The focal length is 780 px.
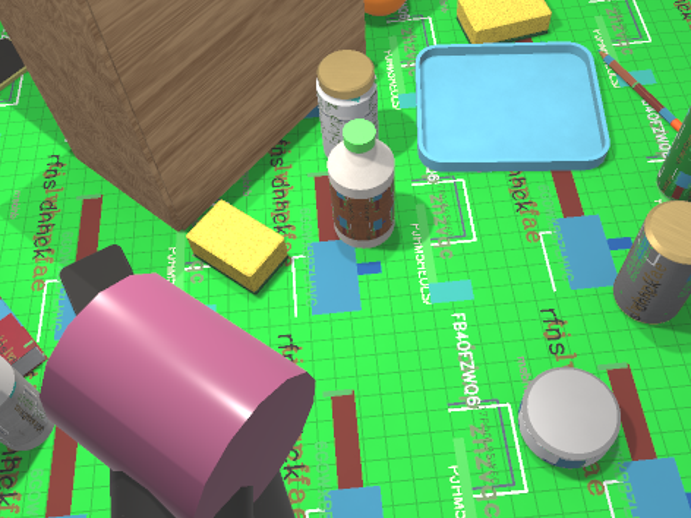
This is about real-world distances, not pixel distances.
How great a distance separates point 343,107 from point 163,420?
0.569 metres

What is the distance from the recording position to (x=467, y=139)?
2.895 feet

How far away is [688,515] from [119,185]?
25.70 inches

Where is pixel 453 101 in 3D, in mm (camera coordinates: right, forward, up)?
(127, 913, 186)

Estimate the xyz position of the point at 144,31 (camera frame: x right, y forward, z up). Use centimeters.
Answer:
(-16.6, 63.5, 18.8)

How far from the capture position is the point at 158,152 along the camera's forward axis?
2.412ft

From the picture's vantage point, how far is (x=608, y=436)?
2.187 feet

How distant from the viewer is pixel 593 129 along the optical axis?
0.881 meters

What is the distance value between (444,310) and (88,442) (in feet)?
1.754

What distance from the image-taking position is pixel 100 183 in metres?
0.881

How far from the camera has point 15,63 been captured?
3.205ft

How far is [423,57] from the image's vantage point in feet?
3.099

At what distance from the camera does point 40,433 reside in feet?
2.346

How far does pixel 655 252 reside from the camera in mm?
666

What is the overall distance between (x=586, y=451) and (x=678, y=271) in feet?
0.568

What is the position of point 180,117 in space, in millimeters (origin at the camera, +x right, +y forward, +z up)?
(-156, 733, 134)
